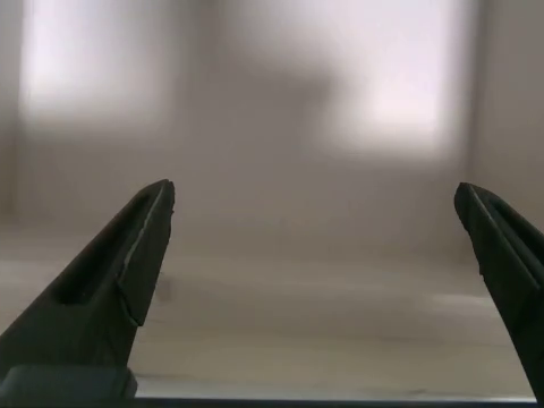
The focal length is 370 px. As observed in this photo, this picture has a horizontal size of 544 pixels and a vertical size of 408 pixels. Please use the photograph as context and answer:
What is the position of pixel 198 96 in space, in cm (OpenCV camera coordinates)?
(-4.8, -7.1, 24.6)

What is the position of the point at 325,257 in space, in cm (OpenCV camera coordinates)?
(3.8, 3.8, 25.9)

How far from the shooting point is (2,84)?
24.0 centimetres

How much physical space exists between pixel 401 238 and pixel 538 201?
0.09 metres

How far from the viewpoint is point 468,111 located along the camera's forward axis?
243 mm

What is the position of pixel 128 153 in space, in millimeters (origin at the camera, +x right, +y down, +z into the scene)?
(-96, -34, 252)

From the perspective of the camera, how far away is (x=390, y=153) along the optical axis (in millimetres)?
249

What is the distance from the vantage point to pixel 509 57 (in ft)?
0.70

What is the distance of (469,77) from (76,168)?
271mm

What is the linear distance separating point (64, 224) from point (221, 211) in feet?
0.36

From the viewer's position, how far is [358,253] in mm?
259

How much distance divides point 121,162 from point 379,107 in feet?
0.58

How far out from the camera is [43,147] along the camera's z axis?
0.25 meters

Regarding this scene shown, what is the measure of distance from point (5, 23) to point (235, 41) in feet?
0.47

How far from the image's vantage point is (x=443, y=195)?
254mm

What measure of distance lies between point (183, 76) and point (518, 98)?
0.21 meters

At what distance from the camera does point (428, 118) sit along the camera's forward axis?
0.25m

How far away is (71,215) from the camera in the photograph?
0.26 metres
